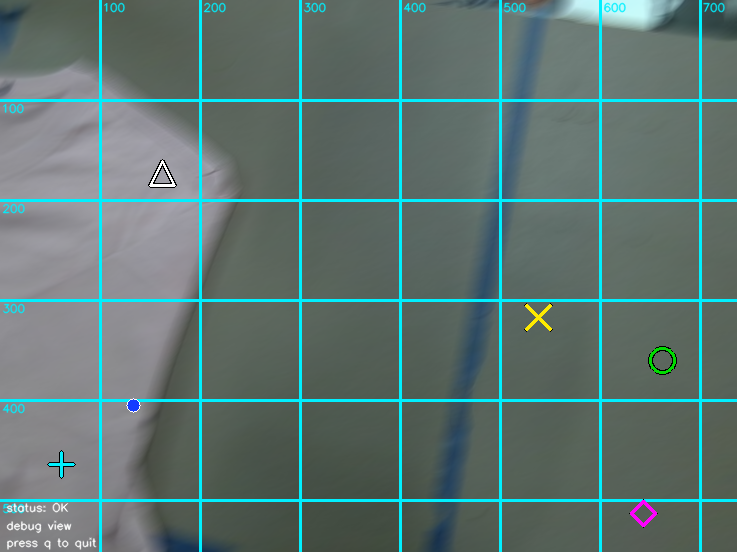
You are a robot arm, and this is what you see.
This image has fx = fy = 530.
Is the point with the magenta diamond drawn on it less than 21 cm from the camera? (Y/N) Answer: N
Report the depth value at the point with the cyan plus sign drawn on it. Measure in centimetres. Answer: I'd estimate 34.2 cm.
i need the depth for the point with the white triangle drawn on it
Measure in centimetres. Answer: It's roughly 38.1 cm from the lens.
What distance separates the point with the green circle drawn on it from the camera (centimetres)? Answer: Estimated at 32.8 cm.
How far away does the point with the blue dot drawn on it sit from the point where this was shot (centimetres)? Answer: 34.5 cm from the camera.
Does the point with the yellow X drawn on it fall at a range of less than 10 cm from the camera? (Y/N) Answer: N
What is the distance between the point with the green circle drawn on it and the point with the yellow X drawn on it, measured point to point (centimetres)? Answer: The distance is about 7.8 cm.
